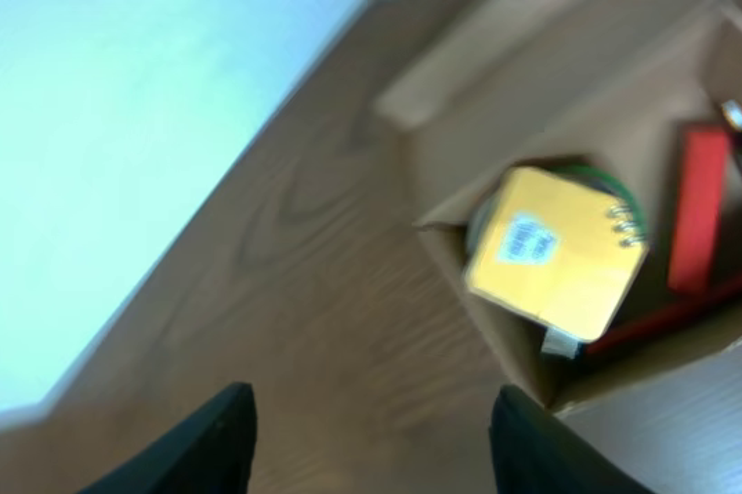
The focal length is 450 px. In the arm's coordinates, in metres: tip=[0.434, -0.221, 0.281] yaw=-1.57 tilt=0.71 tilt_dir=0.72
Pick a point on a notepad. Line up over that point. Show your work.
Notepad: pixel (556, 261)
Spot straight below the gripper: (553, 312)
Gap right in the picture ≈ 0.015 m
Gap up in the picture ≈ 0.036 m
Picture right, in the arm's axes = (cos(yaw), sin(yaw)) = (cos(-1.57), sin(-1.57)) = (0.001, -1.000)
Picture up, in the arm's axes = (-sin(yaw), cos(yaw)) = (1.000, 0.001)
Move = gap right * picture right + gap up * picture up = 0.015 * (0.001, -1.000) + 0.036 * (1.000, 0.001) = (0.036, -0.015) m
New position = tip + move = (0.434, -0.221) + (0.036, -0.015) = (0.470, -0.236) m
Distance to move = sqrt(0.036^2 + (-0.015)^2) = 0.039 m
Lined up before moving (within 0.02 m)? 0.039 >= 0.02, so no
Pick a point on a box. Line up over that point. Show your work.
Box: pixel (621, 75)
Spot straight below the gripper: (553, 312)
Gap right in the picture ≈ 0.050 m
Gap up in the picture ≈ 0.135 m
Picture right, in the arm's axes = (cos(yaw), sin(yaw)) = (cos(-1.57), sin(-1.57)) = (0.001, -1.000)
Picture up, in the arm's axes = (-sin(yaw), cos(yaw)) = (1.000, 0.001)
Move = gap right * picture right + gap up * picture up = 0.050 * (0.001, -1.000) + 0.135 * (1.000, 0.001) = (0.135, -0.050) m
New position = tip + move = (0.434, -0.221) + (0.135, -0.050) = (0.569, -0.271) m
Distance to move = sqrt(0.135^2 + (-0.050)^2) = 0.144 m
Lined up before moving (within 0.02 m)? 0.144 >= 0.02, so no
